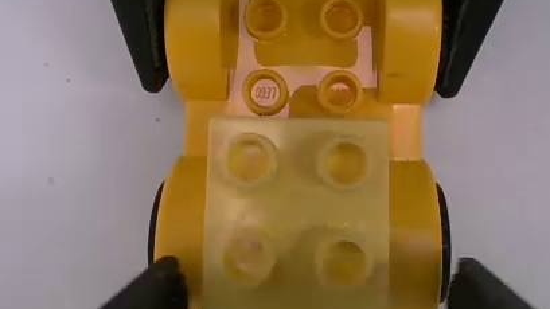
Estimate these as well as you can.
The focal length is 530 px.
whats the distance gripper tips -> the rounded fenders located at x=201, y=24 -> 2.1 in.
